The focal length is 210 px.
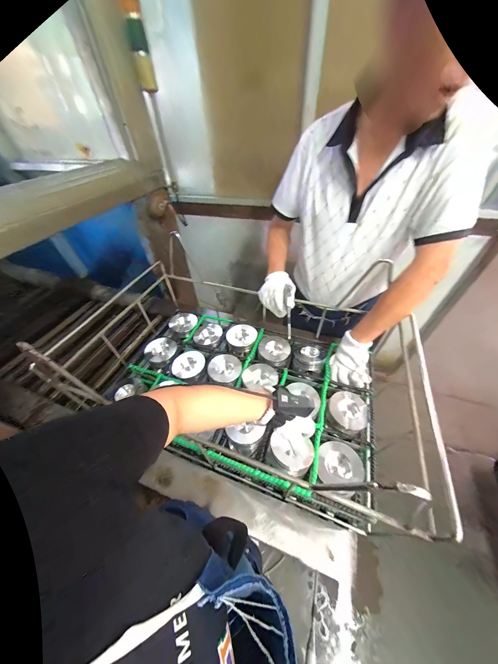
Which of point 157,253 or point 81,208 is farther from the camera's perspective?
point 157,253

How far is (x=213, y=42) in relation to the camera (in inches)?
27.30

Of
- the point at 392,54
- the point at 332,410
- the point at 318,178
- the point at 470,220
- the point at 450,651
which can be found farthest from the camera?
the point at 450,651

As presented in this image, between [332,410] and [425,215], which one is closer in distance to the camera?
[425,215]

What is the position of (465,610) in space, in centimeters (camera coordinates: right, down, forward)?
(78.1, 100.6, 77.5)

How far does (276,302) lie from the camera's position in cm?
64.6

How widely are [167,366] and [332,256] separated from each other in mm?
650

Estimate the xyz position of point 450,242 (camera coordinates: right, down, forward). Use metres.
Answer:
(0.411, -0.182, 0.437)

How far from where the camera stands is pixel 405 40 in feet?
1.216

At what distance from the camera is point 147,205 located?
0.747 meters

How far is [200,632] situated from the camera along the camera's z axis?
170 millimetres

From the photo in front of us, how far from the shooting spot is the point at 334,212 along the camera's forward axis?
569 millimetres

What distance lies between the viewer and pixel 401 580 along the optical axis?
97.1cm

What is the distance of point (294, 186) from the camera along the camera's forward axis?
631 mm

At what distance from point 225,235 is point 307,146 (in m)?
0.680

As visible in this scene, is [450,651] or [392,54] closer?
[392,54]

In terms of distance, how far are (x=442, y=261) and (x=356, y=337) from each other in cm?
25.8

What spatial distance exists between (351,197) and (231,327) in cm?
54.4

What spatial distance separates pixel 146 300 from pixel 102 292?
0.313 m

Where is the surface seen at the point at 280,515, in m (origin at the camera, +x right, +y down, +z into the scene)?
(0.074, 0.439, 0.512)

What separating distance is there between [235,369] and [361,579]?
3.572ft

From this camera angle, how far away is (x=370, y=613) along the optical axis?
2.780ft

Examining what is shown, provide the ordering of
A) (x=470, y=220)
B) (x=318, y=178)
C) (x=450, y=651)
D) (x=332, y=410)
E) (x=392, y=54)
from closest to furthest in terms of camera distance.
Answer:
1. (x=392, y=54)
2. (x=470, y=220)
3. (x=318, y=178)
4. (x=332, y=410)
5. (x=450, y=651)
